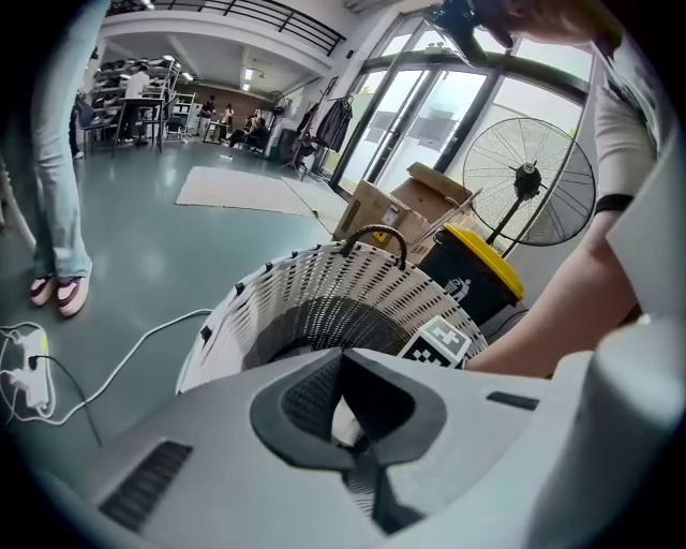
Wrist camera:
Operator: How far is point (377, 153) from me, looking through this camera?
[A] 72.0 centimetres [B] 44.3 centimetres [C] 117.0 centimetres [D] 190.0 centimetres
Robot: [D]
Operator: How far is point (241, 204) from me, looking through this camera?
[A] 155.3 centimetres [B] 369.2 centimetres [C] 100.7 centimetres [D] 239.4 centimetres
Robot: [C]
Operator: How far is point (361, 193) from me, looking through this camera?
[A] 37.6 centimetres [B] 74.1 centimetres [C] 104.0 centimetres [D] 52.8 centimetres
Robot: [C]
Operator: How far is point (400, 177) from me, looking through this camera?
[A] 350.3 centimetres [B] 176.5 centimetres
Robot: [B]
